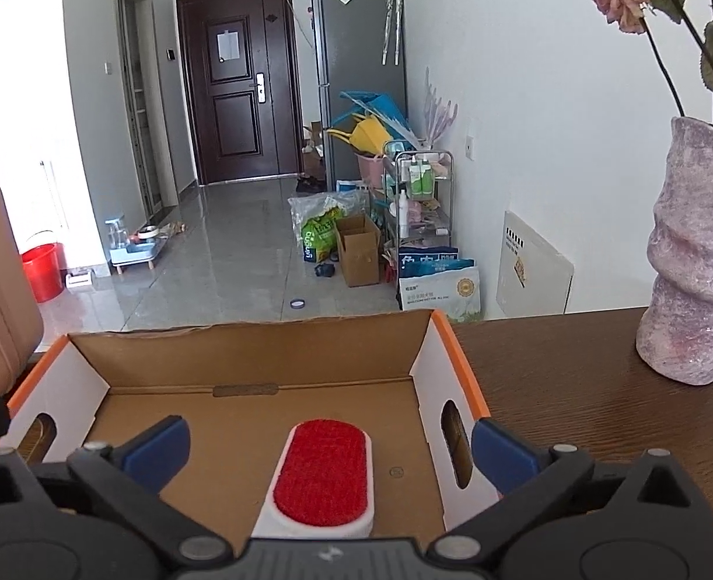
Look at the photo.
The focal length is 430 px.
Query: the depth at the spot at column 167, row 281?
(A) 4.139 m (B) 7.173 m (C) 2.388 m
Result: (C) 2.388 m
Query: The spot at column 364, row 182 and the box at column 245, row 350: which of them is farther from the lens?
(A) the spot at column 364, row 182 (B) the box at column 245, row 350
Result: (A) the spot at column 364, row 182
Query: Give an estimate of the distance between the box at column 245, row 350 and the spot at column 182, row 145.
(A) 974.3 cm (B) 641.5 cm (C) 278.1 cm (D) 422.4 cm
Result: (D) 422.4 cm
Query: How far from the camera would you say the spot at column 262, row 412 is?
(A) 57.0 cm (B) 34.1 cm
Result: (B) 34.1 cm
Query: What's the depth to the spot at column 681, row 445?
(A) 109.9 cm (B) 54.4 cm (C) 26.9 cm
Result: (C) 26.9 cm
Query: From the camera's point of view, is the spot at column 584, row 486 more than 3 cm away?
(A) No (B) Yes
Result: (B) Yes
